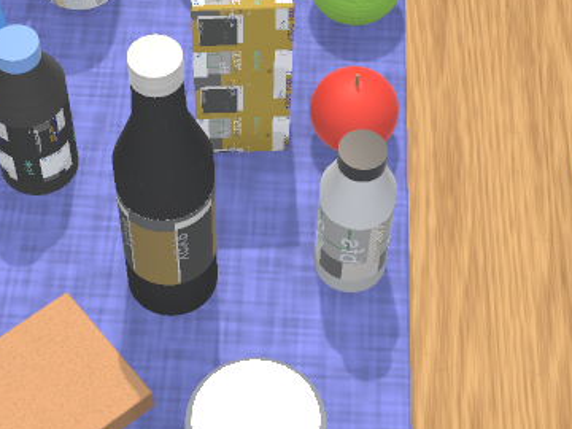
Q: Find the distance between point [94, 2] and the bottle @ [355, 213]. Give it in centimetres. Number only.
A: 31.7
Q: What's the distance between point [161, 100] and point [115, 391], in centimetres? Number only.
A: 20.8
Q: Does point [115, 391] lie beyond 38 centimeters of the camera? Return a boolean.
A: True
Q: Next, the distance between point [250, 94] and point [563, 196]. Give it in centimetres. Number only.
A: 118.1
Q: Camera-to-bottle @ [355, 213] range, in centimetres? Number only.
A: 84.6
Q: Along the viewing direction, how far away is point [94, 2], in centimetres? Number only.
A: 104.3
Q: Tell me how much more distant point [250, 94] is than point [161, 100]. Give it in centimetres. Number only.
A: 18.5
